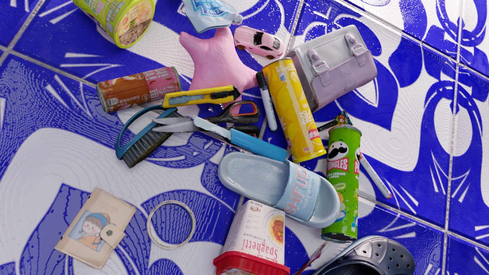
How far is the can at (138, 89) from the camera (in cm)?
66.1
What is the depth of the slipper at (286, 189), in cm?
66.6
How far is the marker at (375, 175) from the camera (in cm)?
79.9
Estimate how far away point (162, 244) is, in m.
0.623
